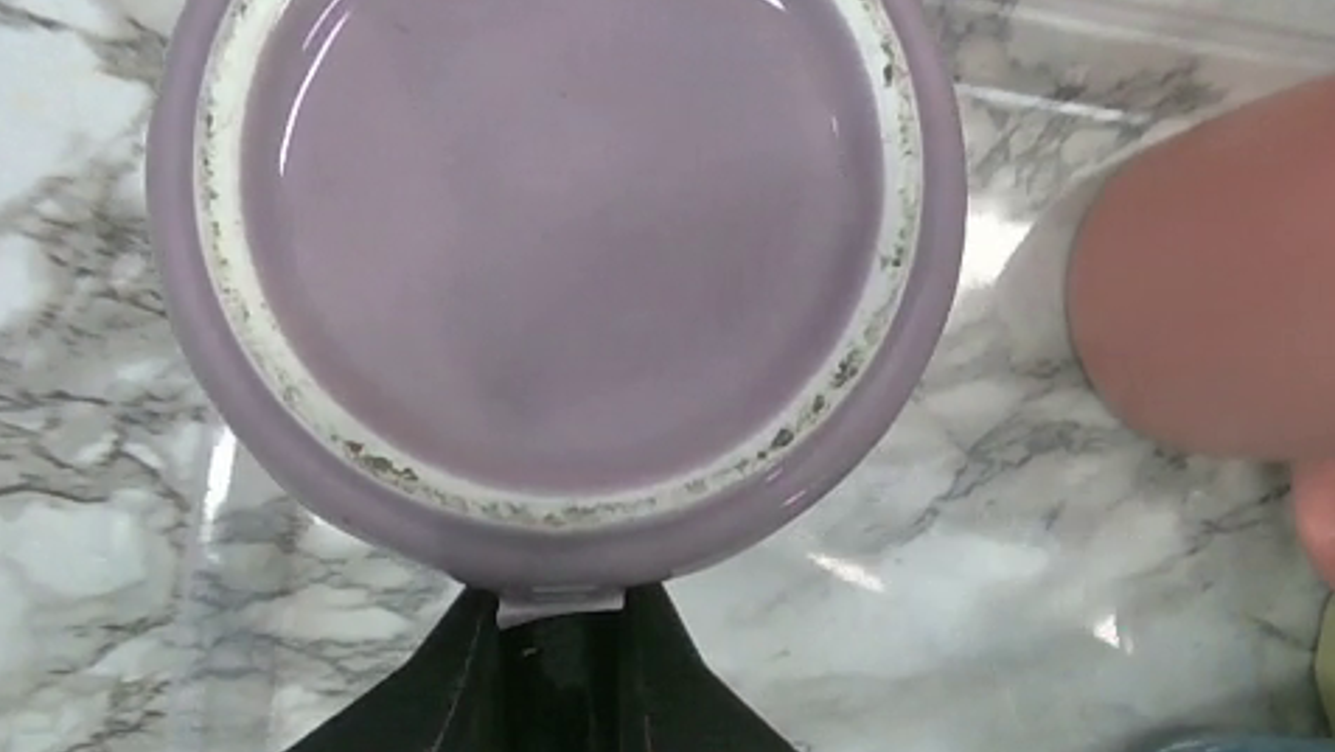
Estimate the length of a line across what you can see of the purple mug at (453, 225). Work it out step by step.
True size ~ 8.2 cm
Endpoints: (181, 344), (924, 21)
Size in pixels = sqrt((924 - 181)**2 + (344 - 21)**2) = 810 px
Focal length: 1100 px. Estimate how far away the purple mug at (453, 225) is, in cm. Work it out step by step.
Distance = focal length * true size / size in pixels = 1100 * 8.2 / 810 = 11.1 cm
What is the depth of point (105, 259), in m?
0.261
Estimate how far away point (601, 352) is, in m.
0.112
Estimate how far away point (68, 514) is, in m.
0.264
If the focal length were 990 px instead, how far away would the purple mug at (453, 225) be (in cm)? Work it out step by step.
Distance = focal length * true size / size in pixels = 990 * 8.2 / 810 = 10.0 cm
